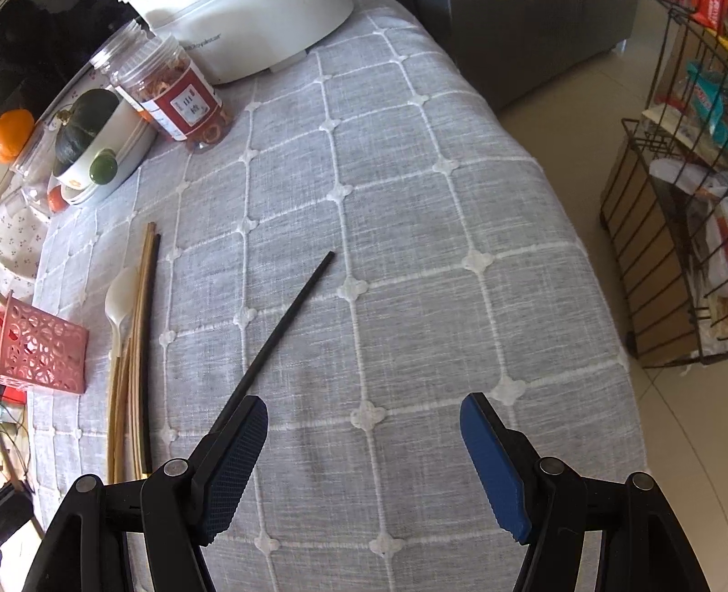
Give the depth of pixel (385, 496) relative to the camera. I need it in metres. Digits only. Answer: 0.147
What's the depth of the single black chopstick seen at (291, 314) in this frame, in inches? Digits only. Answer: 7.5
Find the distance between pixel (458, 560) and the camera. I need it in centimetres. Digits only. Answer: 12.5
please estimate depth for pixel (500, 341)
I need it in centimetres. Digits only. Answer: 15.7
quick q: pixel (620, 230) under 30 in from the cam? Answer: yes
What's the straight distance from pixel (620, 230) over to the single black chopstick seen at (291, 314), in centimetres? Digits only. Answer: 46.0
